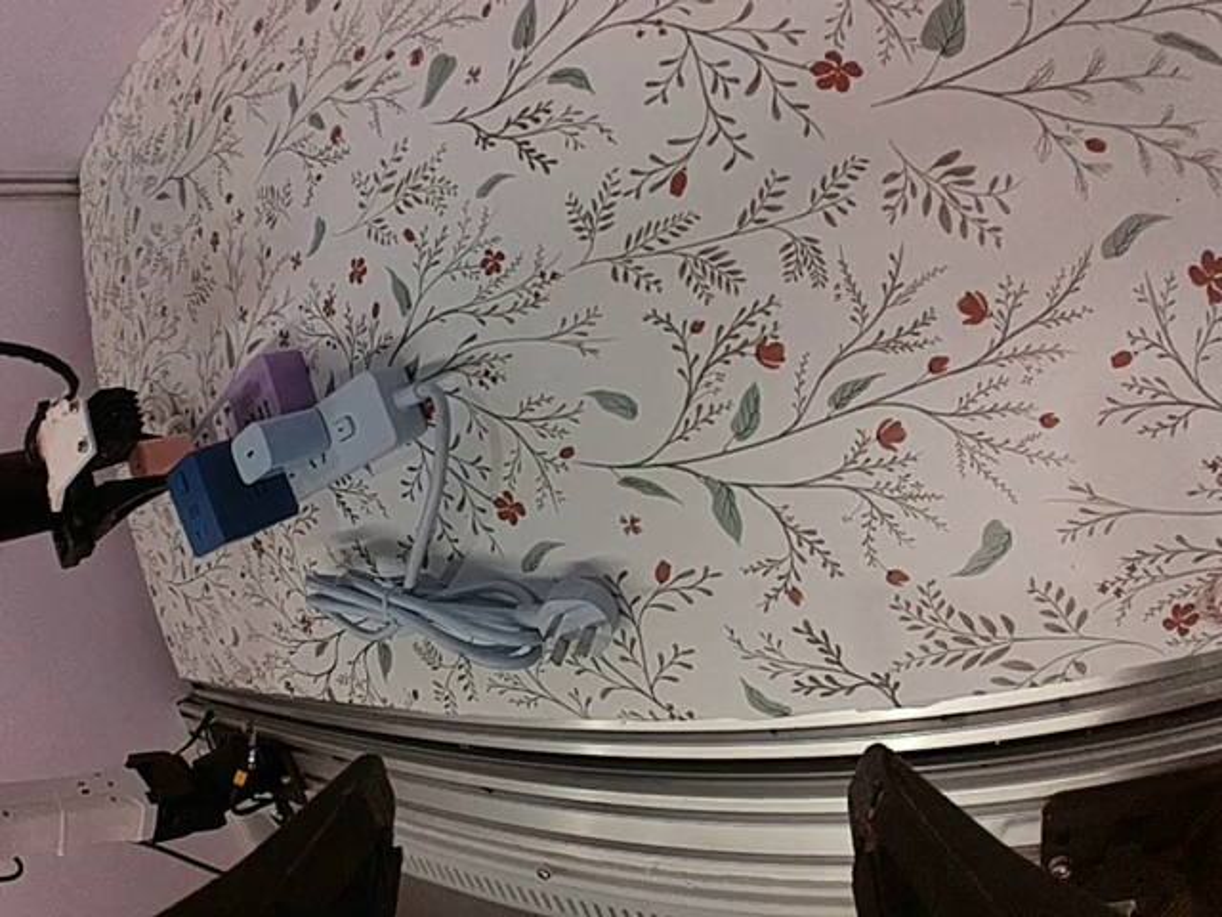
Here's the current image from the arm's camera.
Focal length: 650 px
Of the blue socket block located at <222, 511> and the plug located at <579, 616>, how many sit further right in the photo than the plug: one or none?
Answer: None.
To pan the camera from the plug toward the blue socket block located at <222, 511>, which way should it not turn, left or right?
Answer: Right.
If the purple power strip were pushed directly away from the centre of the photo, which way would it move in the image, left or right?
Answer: Left.
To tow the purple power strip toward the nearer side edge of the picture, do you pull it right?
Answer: No.
